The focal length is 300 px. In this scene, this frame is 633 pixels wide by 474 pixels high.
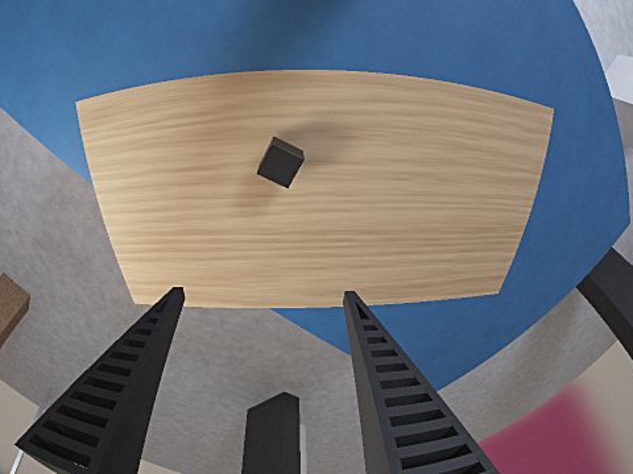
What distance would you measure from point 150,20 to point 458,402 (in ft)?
9.401

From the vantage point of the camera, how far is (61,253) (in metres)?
1.060

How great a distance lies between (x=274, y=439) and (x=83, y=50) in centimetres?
187.1

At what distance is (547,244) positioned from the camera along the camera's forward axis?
420mm

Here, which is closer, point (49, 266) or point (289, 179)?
point (289, 179)

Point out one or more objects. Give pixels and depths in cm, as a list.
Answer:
- cube (281, 162): 28.3 cm

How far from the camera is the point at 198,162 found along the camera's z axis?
0.308 meters

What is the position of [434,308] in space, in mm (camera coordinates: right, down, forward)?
(200, 119, 463)

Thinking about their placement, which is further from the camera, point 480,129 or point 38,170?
point 38,170

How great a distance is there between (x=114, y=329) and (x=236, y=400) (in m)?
0.943

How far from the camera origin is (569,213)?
1.287ft

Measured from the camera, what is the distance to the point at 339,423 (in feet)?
6.688

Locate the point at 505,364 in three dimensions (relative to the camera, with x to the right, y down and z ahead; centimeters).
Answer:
(150.6, 97.2, 186.2)

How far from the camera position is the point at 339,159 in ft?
1.059

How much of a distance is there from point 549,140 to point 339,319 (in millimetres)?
423

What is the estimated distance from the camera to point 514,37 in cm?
25.2

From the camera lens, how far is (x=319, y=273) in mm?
402

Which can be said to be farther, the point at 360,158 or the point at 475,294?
the point at 475,294
